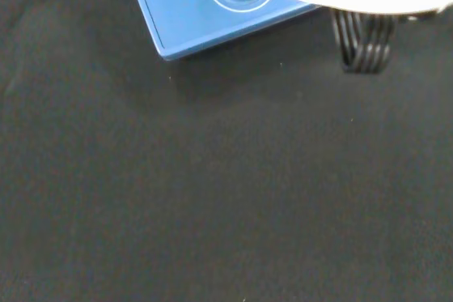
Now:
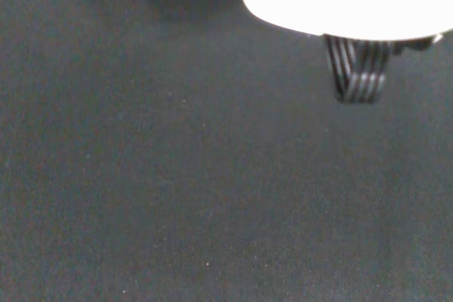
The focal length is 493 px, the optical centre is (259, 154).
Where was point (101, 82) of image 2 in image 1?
[143, 156]
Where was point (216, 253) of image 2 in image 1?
[250, 290]
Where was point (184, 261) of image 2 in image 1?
[224, 300]
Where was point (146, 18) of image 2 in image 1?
[175, 100]
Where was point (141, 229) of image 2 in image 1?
[186, 275]
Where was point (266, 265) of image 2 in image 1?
[294, 296]
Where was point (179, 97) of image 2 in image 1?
[208, 161]
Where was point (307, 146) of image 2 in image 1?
[319, 191]
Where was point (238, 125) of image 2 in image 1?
[258, 179]
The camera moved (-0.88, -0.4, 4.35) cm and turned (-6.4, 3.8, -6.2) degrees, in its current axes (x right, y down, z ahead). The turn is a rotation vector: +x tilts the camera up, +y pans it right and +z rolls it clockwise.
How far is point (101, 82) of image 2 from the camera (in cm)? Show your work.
Match in image 1: (143, 156)
Lens distortion: small
Corrected for the turn = (143, 156) rotated by (6.4, -3.8, 6.2) degrees = (110, 86)
Shift in x = 110 - 101 = 9 px, too small to triangulate
Estimated depth ≈ 24.0 cm
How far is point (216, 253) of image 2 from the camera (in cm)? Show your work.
Match in image 1: (250, 290)
Lens distortion: small
Corrected for the turn = (250, 290) rotated by (6.4, -3.8, 6.2) degrees = (206, 229)
Shift in y = 229 - 253 = -24 px
Pixels from centre = 229 - 154 = 75 px
Depth = (focal length · move down - pixels from centre · move ahead) / shift = (493 · (-0.4) - 75 · 4.35) / (-24) = (-197.2 - 326.25) / (-24) = -523.45 / (-24) = 21.8 cm
